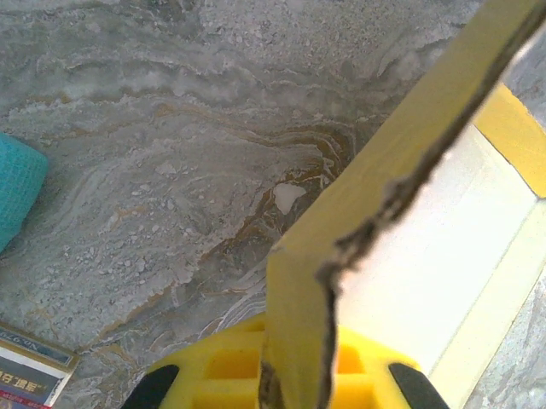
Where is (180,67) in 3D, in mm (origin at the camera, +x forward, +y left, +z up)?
(197, 57, 81)

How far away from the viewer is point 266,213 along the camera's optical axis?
21.2 cm

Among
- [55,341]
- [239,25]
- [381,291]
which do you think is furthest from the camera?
[381,291]

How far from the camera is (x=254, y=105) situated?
21.0 cm

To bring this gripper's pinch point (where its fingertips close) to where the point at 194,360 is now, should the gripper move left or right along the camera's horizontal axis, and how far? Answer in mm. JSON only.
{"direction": "left", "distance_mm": 17}

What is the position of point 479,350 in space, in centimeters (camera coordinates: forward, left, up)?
(25.6, -15.6, -11.3)

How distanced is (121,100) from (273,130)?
0.090 metres

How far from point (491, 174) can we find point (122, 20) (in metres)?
0.276

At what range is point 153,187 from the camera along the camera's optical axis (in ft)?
0.633

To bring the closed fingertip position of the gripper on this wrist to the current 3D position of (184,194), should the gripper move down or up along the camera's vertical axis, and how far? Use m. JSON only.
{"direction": "up", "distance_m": 0.041}

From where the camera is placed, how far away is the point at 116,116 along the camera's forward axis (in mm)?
187

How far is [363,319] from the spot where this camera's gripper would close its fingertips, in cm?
15.0

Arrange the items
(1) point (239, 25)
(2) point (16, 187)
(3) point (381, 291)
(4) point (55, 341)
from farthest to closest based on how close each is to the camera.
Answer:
(3) point (381, 291), (1) point (239, 25), (4) point (55, 341), (2) point (16, 187)

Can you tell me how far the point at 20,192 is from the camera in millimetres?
147

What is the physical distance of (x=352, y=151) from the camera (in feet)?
0.755

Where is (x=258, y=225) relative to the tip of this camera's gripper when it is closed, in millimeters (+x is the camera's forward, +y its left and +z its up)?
(118, 13, 22)

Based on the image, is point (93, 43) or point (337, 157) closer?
point (93, 43)

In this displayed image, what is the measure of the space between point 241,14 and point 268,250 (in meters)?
0.149

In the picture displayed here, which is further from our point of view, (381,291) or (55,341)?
(381,291)

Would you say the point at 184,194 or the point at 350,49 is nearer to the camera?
the point at 184,194

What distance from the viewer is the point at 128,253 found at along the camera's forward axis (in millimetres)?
189

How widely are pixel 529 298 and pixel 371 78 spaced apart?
0.227 meters

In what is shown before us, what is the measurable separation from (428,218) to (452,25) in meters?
0.151

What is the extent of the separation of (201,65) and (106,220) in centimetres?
10.6

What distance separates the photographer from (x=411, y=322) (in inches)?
9.36

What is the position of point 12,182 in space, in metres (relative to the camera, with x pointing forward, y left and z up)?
(0.143, 0.114, 0.010)

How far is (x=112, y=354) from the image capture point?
0.186 metres
